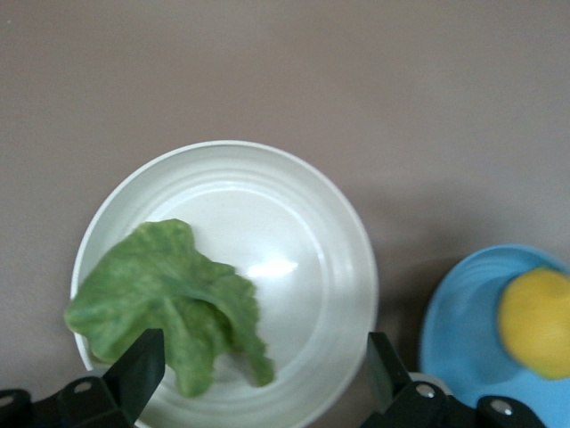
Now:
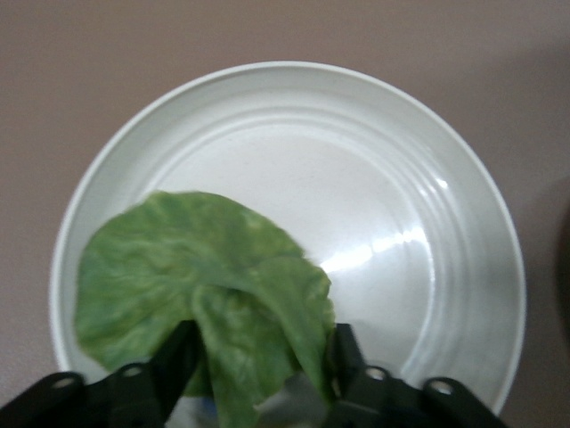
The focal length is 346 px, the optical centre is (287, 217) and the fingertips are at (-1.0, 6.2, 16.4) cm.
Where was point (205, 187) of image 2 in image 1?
[180, 219]
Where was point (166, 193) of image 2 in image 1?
[152, 222]
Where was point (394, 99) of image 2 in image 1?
[313, 177]
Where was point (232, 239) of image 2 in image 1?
[197, 263]
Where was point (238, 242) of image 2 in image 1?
[201, 265]
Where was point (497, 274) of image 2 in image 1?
[363, 299]
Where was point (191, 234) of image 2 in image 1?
[170, 257]
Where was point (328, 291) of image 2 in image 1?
[253, 293]
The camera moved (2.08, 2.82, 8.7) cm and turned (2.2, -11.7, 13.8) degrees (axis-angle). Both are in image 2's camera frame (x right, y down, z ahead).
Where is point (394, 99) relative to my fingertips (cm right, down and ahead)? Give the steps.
Same point in image 1: (313, 177)
Lens distortion: small
Corrected for the turn = (313, 177) rotated by (-2.2, 11.7, -13.8) degrees = (376, 175)
Parallax in y = 175 - 99 = 76 px
Pixels from centre = 175 - 217 = -42 px
Depth = (focal length * move down - pixels from centre * move ahead) / parallax = (346 * 2.82 - (-42) * 8.7) / 76 = (975.72 - (-365.4)) / 76 = 1341.12 / 76 = 17.6 cm
Right of the camera = (x - centre x) * depth / focal length = (394 - 287) * 17.6 / 346 = 5.4 cm
Down from the camera = (y - centre y) * depth / focal length = (99 - 217) * 17.6 / 346 = -6.0 cm
From the fingertips = (right, down, depth) - fingertips = (5.4, -6.0, 17.6) - (-1.0, 6.2, 16.4) = (6.4, -12.2, 1.2) cm
Between the fingers? no
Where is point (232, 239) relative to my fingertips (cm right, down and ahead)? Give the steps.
Same point in image 1: (197, 263)
Lens distortion: small
Corrected for the turn = (197, 263) rotated by (-2.2, 11.7, -13.8) degrees = (283, 286)
Parallax in x = 283 - 232 = 51 px
Pixels from centre = 283 - 287 = -4 px
Depth = (focal length * move right - pixels from centre * move ahead) / parallax = (346 * 2.08 - (-4) * 8.7) / 51 = (719.68 - (-34.8)) / 51 = 754.48 / 51 = 14.8 cm
Right of the camera = (x - centre x) * depth / focal length = (232 - 287) * 14.8 / 346 = -2.4 cm
Down from the camera = (y - centre y) * depth / focal length = (239 - 217) * 14.8 / 346 = 0.9 cm
From the fingertips = (right, down, depth) - fingertips = (-2.4, 0.9, 14.8) - (-1.0, 6.2, 16.4) = (-1.4, -5.3, -1.6) cm
Between the fingers? no
